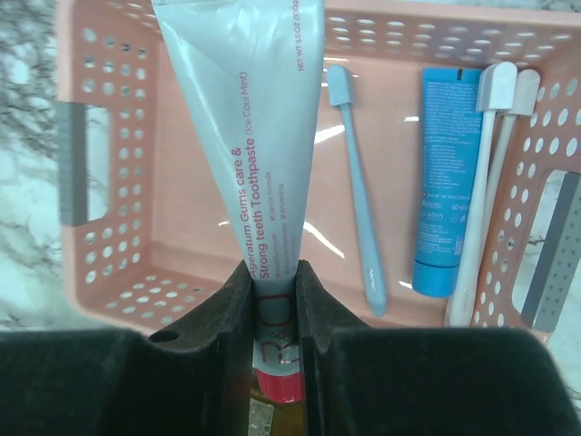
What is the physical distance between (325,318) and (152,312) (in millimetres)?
207

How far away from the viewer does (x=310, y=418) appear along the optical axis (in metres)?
0.07

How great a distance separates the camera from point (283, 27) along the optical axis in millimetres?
100

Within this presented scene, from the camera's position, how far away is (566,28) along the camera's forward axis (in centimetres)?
15.2

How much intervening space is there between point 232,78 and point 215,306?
64mm

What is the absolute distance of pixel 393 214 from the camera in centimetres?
26.2

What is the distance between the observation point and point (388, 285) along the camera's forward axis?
0.28 meters

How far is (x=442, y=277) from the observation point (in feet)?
0.77

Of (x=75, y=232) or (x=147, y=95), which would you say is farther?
(x=147, y=95)

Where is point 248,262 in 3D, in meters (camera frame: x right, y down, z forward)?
(-0.015, 0.014, 0.117)

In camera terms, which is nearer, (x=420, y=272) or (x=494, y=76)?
(x=494, y=76)

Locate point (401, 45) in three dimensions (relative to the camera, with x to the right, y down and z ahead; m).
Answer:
(0.063, -0.102, 0.206)

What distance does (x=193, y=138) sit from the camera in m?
0.29

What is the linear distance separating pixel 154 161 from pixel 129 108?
50 millimetres

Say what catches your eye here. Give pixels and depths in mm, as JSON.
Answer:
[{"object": "toothpaste", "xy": [247, 136], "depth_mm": 106}]

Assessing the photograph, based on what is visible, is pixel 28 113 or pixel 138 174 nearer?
pixel 138 174

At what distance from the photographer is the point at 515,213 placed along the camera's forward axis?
21.4 centimetres

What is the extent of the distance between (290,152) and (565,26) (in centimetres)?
13.9
